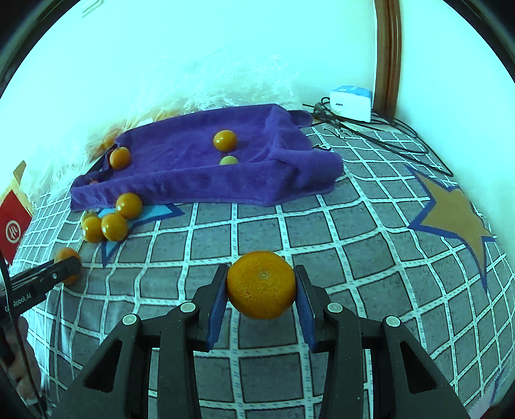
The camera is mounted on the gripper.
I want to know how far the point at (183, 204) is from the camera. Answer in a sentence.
The point at (183, 204) sits about 20.7 centimeters away.
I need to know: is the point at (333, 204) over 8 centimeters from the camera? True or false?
true
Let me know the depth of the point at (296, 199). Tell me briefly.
Roughly 19.5 centimeters from the viewpoint.
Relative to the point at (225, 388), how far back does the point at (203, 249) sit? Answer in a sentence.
It's 7.7 centimeters farther away.
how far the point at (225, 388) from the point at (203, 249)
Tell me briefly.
roughly 11.3 centimeters
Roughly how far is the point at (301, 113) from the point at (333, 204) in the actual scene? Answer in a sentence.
It's about 21.1 centimeters.
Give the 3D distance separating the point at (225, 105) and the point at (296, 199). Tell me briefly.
Around 28.0 centimeters.
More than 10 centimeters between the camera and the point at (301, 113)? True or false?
true
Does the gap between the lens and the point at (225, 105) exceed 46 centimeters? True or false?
false
